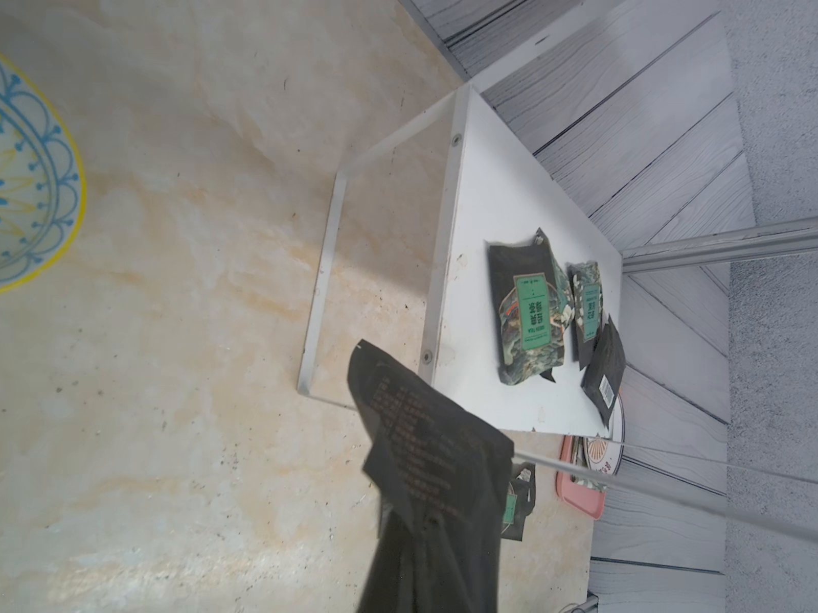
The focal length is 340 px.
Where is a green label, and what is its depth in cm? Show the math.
Location: (531, 284)
Edge pixels: (530, 275), (538, 347)
Span in pixels = sqrt((538 - 530)^2 + (347 - 275)^2) = 72 px
Physical span: about 4.8 cm
Distance from the camera = focal length * physical span / span in pixels = 340 * 4.8 / 72 = 22.7 cm
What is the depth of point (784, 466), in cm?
60.4
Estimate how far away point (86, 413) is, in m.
0.215
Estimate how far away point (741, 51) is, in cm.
40.4
